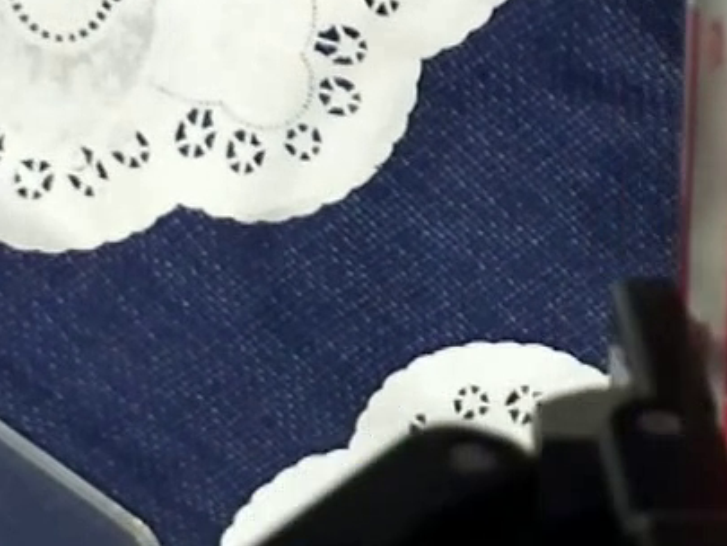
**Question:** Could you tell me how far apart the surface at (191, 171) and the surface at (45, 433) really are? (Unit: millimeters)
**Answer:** 100 mm

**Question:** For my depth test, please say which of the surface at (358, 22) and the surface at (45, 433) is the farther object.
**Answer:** The surface at (45, 433)

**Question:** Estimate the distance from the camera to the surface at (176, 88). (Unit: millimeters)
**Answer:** 377 mm

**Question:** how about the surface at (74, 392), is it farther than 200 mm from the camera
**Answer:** Yes

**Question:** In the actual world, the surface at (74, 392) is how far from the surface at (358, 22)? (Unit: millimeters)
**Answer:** 147 mm

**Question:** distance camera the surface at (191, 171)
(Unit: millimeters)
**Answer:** 384 mm

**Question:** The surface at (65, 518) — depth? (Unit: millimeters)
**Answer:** 417 mm

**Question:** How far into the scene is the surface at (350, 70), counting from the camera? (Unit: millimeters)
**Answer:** 367 mm

